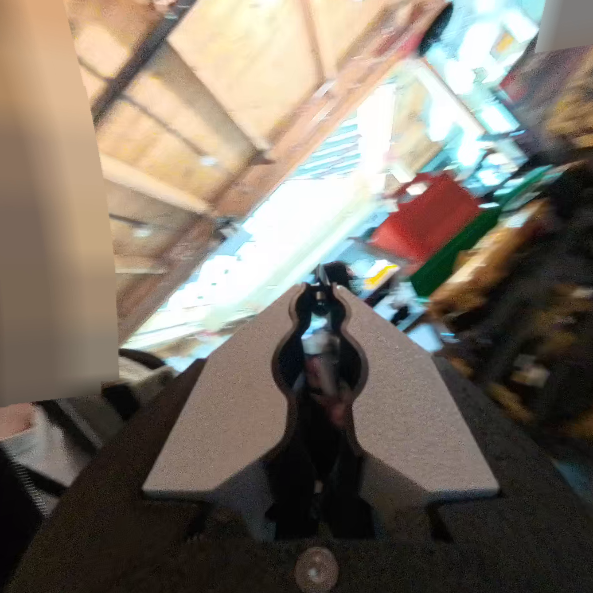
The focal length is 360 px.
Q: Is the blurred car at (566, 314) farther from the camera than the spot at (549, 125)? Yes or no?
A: No
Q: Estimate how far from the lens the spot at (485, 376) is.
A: 17.6 cm
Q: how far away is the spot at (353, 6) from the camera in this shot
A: 464.4 cm
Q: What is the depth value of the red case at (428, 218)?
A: 119.3 cm
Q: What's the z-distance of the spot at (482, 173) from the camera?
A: 416.0 cm
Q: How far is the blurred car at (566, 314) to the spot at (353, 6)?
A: 568.0 cm
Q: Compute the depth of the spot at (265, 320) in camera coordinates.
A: 11.1 cm
